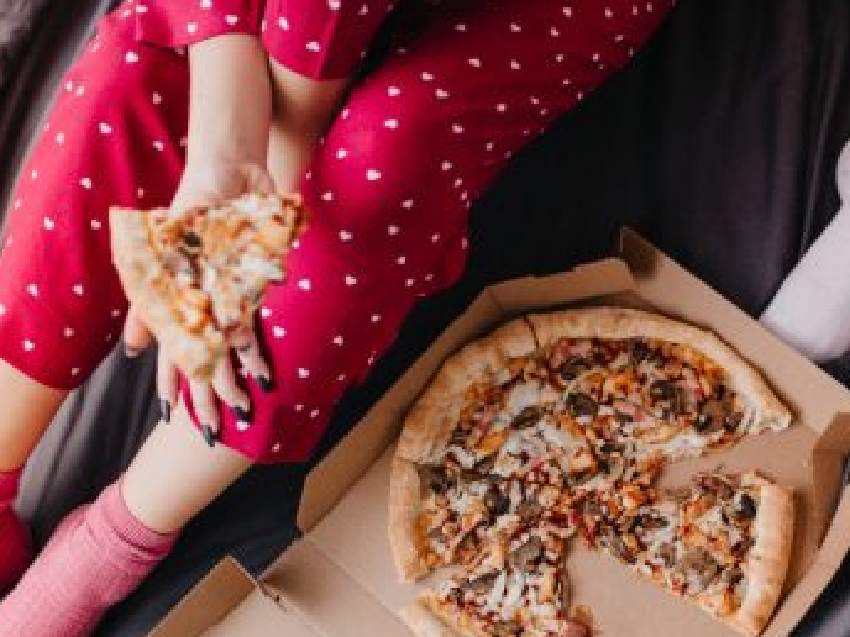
Depth reading at the pizza at pixel <581, 480> (feet)? Format: JSON
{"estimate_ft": 4.8}
If you measured straight from the pizza at pixel <581, 480> to point <337, 262> with a ruler, what would you get (feet)? Format: JSON
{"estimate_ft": 1.0}
Which one is more in the foreground, point <727, 628> or point <337, 262>? Format: JSON
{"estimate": "point <337, 262>"}
So how far is point <38, 374> from point <149, 109> (feet)? Format: JSON
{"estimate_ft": 0.6}
